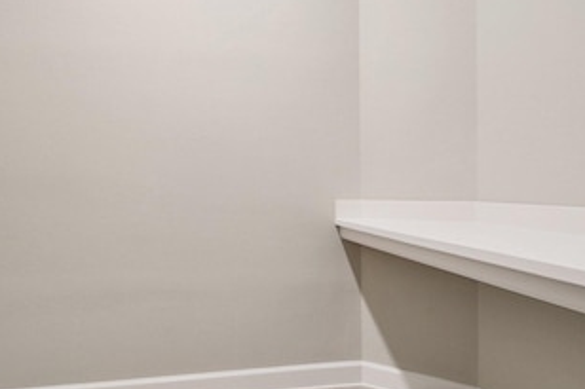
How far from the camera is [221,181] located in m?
2.04

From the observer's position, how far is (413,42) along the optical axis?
80.7 inches

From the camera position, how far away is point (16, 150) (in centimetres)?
182

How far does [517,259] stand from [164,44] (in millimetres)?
1622

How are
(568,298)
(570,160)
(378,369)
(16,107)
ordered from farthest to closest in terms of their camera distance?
(378,369) → (16,107) → (570,160) → (568,298)

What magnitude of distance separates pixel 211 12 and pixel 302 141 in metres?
0.71

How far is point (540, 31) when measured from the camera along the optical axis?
165 centimetres

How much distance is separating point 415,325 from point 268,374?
2.33 feet

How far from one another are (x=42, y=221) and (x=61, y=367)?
2.07 feet

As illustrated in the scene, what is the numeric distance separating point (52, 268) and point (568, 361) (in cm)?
196

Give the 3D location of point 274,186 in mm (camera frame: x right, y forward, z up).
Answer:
(-95, 2104, 36)

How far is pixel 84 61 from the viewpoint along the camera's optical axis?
1.88 metres

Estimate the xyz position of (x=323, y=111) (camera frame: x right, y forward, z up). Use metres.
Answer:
(0.14, 2.16, 0.40)

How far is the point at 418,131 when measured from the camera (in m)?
2.05

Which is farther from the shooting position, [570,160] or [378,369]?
[378,369]

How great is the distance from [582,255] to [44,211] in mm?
1907

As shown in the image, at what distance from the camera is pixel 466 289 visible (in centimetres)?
199

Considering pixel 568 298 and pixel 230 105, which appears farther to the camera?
pixel 230 105

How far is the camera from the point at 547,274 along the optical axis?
105 centimetres

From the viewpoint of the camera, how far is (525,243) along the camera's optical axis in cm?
136

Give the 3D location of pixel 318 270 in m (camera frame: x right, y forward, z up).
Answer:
(0.11, 2.16, -0.36)

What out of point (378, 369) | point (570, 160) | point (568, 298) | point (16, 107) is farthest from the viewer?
point (378, 369)

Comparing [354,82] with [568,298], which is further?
[354,82]
